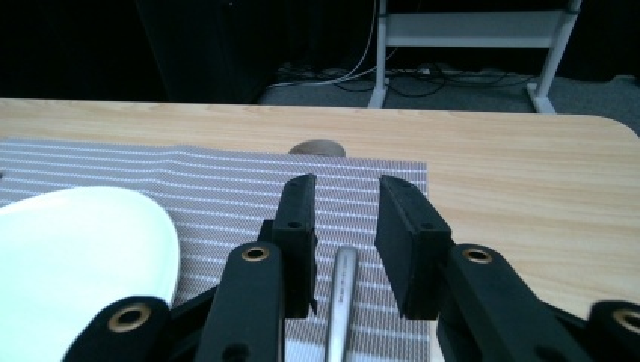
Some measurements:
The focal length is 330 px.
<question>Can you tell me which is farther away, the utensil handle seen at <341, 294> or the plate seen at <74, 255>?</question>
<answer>plate</answer>
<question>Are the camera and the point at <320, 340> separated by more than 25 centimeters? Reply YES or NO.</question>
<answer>NO.</answer>
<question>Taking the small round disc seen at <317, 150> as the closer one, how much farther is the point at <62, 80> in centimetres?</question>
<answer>92</answer>
